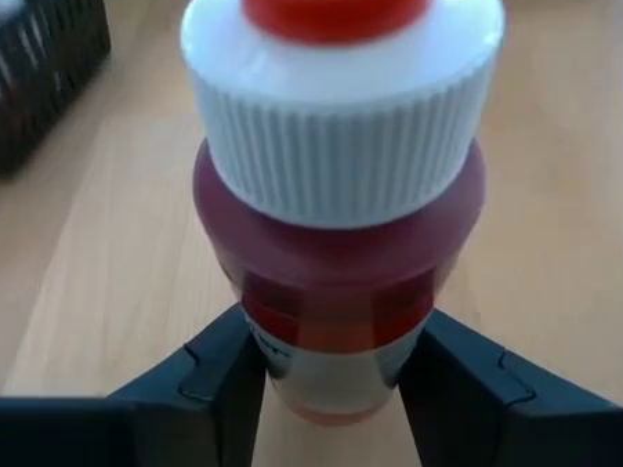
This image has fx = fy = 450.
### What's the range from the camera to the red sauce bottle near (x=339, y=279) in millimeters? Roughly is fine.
46 mm

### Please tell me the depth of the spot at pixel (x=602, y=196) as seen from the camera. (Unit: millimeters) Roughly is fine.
159 mm

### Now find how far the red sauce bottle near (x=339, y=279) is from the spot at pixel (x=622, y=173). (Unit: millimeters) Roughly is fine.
162 mm

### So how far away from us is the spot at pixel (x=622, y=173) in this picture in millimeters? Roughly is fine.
164 mm

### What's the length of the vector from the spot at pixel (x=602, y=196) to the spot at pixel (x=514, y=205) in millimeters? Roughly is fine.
30 mm

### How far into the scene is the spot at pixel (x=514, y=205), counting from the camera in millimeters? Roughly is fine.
158 mm

